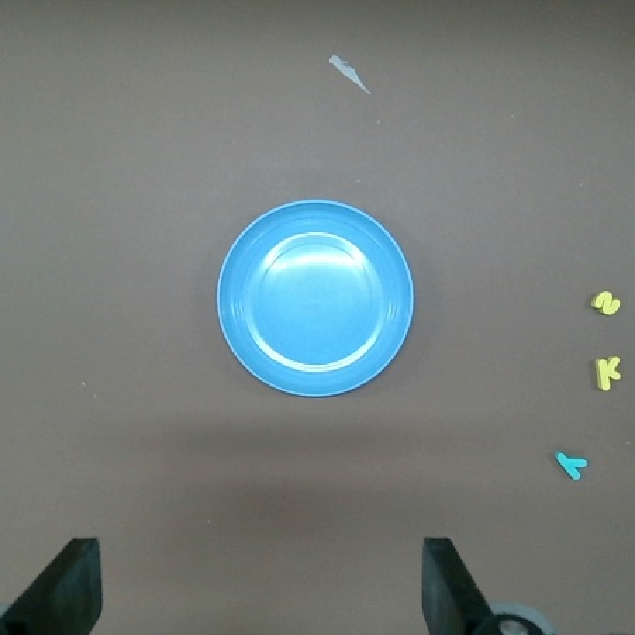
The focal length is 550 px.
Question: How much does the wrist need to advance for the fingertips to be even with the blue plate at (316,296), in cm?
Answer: About 40.7 cm along the axis.

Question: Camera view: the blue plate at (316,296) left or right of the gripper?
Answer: Confirmed: right.

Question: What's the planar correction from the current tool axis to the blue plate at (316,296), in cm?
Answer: Shift 2.9 cm right and 7.6 cm up.

